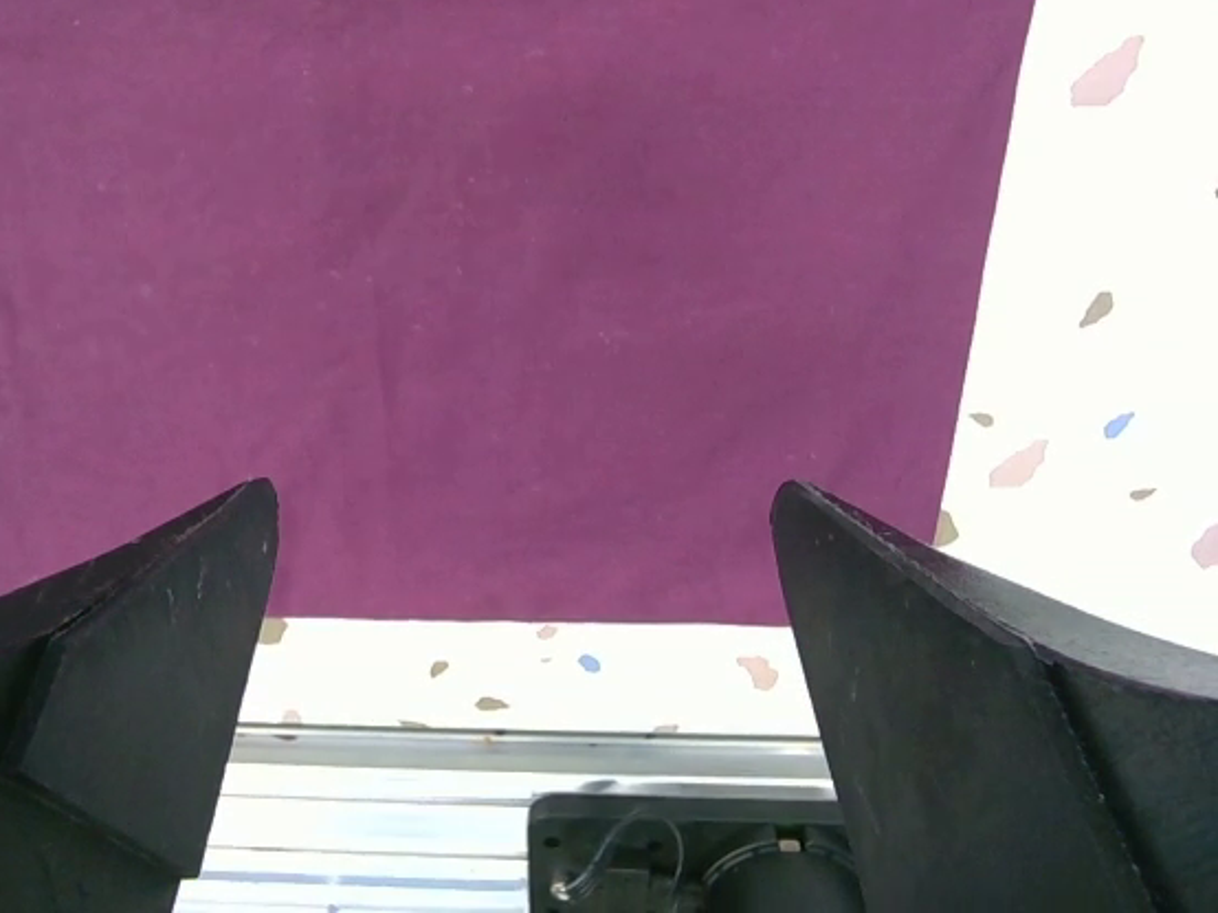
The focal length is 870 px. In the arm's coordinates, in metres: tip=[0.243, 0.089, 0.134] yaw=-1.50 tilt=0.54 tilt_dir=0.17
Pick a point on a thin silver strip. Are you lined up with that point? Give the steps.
Thin silver strip: pixel (335, 819)
Where the gripper would land: (552, 322)
Gap right in the picture: about -0.087 m
Gap up in the picture: about -0.213 m
Picture right, in the arm's axes = (cos(yaw), sin(yaw)) = (cos(-1.50), sin(-1.50)) = (0.071, -0.997)
Picture up, in the arm's axes = (-sin(yaw), cos(yaw)) = (0.997, 0.071)
Move = gap right * picture right + gap up * picture up = -0.087 * (0.071, -0.997) + (-0.213) * (0.997, 0.071) = (-0.219, 0.072) m
Goal = tip + move = (0.243, 0.089) + (-0.219, 0.072) = (0.024, 0.161) m
Distance to move = sqrt((-0.219)^2 + 0.072^2) = 0.231 m
Lined up (within 0.02 m)? 0.231 >= 0.02, so no
